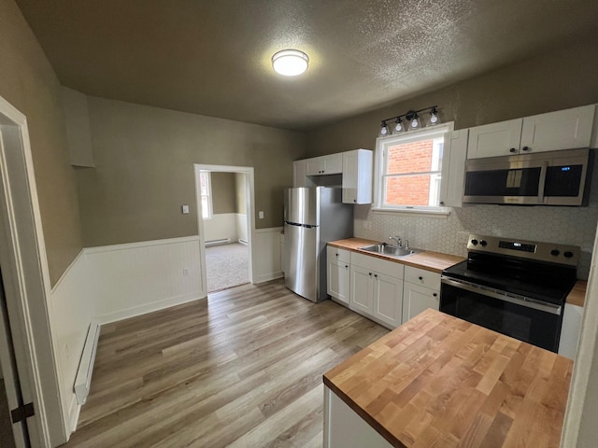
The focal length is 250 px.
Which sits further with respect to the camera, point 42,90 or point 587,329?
point 42,90

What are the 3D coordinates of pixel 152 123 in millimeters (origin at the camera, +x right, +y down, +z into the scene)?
(-1881, -1292, 3254)

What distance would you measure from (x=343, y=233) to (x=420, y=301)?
1524 mm

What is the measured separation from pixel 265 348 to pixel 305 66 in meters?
2.64

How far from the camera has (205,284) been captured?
3.81 meters

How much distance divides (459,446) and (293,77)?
2.72m

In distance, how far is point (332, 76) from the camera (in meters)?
2.42

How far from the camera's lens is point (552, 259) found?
6.87ft

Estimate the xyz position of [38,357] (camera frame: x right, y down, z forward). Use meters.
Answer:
(-1.56, 0.81, 1.52)

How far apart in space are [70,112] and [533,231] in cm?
470

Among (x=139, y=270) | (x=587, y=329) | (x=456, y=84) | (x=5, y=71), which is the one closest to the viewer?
(x=587, y=329)

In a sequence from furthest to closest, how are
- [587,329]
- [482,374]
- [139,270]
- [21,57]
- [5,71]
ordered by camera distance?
[139,270] > [21,57] > [5,71] > [482,374] > [587,329]

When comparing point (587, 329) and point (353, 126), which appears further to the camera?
point (353, 126)

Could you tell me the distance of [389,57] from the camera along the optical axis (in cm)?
209

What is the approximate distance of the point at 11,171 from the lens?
1378mm

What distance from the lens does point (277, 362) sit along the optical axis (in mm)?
2375

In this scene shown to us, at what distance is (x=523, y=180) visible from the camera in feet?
6.60

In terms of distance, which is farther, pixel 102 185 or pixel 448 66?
pixel 102 185

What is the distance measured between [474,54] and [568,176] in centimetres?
118

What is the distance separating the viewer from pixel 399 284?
2.69m

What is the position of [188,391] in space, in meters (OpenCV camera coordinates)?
(-0.90, 1.36, 2.05)

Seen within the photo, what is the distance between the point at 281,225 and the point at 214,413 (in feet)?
10.3

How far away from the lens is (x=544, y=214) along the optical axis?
217 cm
